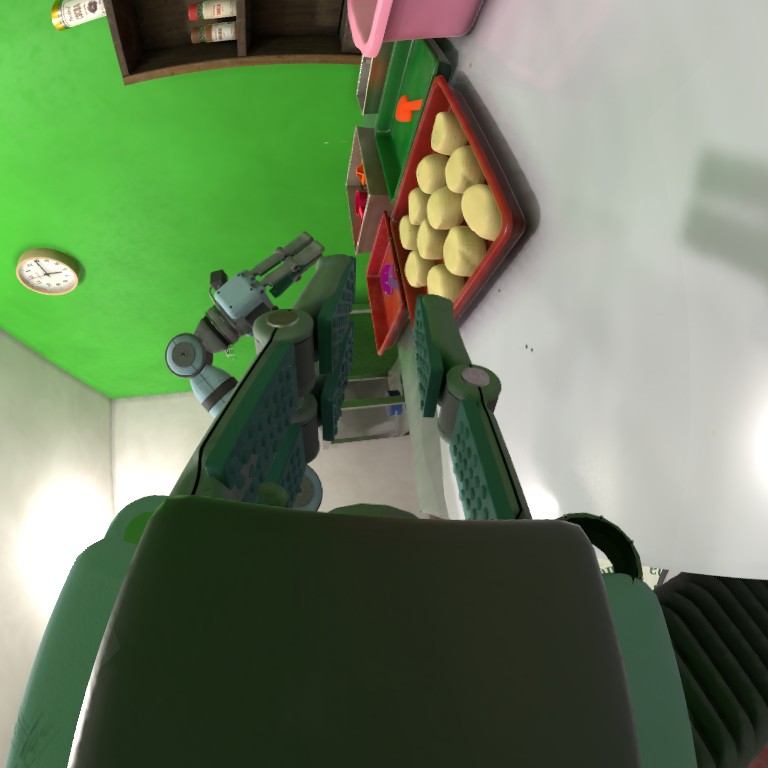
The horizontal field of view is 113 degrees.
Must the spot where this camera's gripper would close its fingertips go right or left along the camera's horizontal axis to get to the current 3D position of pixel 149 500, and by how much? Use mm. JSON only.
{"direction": "left", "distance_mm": 34}

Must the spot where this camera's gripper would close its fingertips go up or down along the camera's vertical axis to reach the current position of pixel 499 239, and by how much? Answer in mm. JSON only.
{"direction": "up", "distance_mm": 98}

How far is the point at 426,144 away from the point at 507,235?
25.2 centimetres

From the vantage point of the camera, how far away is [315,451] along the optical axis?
0.11m

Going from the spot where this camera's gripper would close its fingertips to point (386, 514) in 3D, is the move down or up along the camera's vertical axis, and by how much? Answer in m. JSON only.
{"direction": "down", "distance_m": 0.025}

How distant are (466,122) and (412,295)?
0.27 metres

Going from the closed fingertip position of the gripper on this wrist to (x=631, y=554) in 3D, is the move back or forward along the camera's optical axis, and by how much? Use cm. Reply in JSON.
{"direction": "back", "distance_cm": 8.9}

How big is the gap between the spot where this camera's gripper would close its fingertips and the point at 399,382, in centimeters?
276.6

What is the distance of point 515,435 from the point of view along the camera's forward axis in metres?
0.35

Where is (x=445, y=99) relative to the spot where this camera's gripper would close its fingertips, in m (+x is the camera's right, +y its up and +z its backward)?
(0.072, 0.315, -0.234)

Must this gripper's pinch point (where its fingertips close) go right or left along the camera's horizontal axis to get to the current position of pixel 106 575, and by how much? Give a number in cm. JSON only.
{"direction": "left", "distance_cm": 3.3}

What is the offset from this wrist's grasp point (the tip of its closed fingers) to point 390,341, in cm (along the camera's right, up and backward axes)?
(1.2, 6.3, -59.3)

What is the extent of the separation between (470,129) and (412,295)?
269mm

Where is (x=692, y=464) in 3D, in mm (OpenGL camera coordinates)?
(165, -43, -160)

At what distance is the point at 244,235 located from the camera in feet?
4.38

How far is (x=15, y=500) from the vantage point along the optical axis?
1381mm

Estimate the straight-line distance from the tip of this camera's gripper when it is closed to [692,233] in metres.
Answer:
0.17

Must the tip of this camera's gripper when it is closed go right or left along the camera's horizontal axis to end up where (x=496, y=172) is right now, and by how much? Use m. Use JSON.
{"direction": "right", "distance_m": 0.100}

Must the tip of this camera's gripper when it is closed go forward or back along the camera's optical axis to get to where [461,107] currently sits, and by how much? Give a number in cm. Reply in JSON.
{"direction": "forward", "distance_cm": 19.8}

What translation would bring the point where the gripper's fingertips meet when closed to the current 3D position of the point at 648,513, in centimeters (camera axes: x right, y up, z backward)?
(16.1, -9.5, -5.9)
